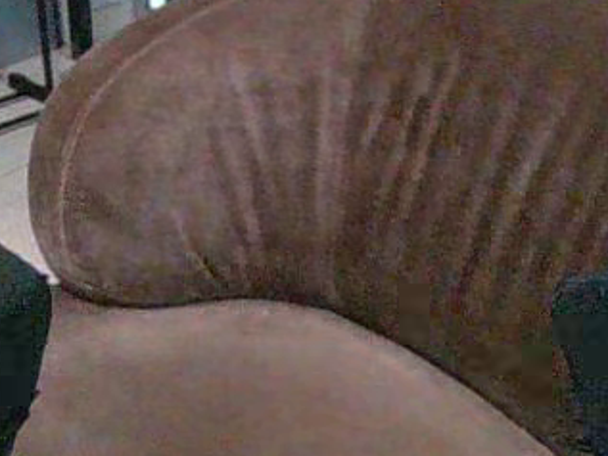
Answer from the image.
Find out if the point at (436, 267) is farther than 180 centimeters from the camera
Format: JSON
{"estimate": false}

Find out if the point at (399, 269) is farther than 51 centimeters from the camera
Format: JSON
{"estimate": true}

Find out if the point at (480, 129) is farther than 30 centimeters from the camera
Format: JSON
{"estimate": true}

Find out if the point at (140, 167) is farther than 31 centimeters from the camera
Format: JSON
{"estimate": true}

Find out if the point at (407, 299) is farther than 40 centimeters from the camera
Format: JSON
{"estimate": true}

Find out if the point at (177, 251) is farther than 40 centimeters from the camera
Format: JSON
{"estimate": true}

